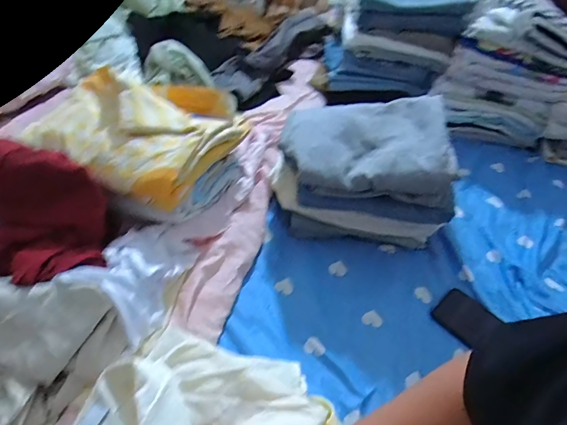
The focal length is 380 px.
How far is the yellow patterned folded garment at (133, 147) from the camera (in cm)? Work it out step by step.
Endpoints: (18, 139), (249, 124)
Physical size ≈ 38.4 cm
Size in the image = √((249 − 18)² + (139 − 124)²) = 231 px
Distance = focal length × physical size ÷ size in the image = 380 × 38.4 ÷ 231 = 63.2 cm
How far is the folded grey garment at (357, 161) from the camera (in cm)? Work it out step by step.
Endpoints: (279, 144), (457, 163)
Physical size ≈ 29.7 cm
Size in the image = √((457 − 279)² + (163 − 144)²) = 179 px
Distance = focal length × physical size ÷ size in the image = 380 × 29.7 ÷ 179 = 63.1 cm
